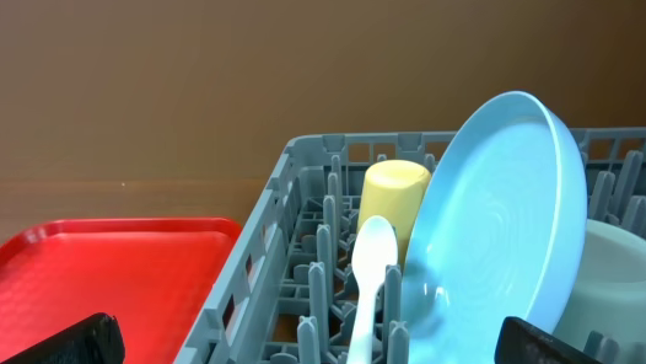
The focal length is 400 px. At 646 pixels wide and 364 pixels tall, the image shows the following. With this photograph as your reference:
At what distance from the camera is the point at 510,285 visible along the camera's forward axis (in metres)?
0.222

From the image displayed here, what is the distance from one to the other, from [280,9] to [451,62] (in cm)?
24.4

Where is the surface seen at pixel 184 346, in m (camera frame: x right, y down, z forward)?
(-0.065, 0.077, 0.183)

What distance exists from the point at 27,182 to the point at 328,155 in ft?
1.834

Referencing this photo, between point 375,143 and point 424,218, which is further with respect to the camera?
point 375,143

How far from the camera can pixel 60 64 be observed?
59.6 centimetres

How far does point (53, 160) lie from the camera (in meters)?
0.670

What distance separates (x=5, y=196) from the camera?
0.630 m

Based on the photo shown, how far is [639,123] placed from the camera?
573 millimetres

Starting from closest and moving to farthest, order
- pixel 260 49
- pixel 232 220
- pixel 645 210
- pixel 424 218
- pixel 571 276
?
pixel 571 276 → pixel 424 218 → pixel 645 210 → pixel 232 220 → pixel 260 49

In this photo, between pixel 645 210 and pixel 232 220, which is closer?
pixel 645 210

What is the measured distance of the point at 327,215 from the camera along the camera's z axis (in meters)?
0.368

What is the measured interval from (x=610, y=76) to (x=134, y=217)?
67.5 cm

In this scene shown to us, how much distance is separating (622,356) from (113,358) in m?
0.271

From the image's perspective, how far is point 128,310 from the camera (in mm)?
365

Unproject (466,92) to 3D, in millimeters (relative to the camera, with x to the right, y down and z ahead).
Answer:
(201, -126, 573)

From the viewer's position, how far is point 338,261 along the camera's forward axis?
1.290ft

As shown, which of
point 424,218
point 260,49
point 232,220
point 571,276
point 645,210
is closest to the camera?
point 571,276

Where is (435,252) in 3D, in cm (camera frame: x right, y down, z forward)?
(8.8, 5.6, 31.8)

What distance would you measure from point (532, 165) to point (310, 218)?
29.2 centimetres

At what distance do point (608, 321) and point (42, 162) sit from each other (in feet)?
2.623

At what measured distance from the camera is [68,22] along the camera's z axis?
0.568 m

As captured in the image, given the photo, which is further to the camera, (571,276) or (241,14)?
(241,14)
